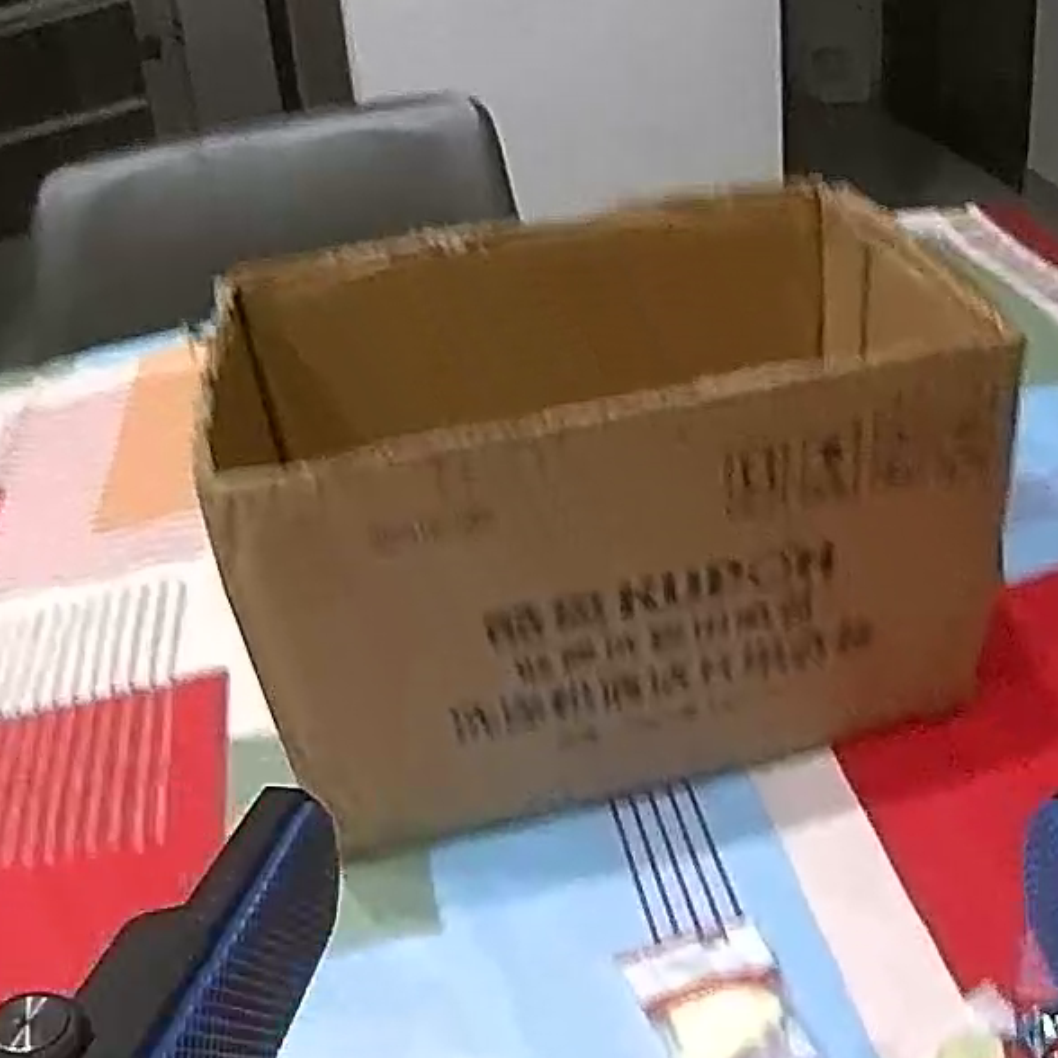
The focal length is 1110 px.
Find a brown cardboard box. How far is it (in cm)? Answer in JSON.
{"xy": [567, 511], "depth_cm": 28.7}
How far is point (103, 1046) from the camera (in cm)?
7.2
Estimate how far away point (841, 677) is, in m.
0.356
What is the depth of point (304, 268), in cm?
37.4
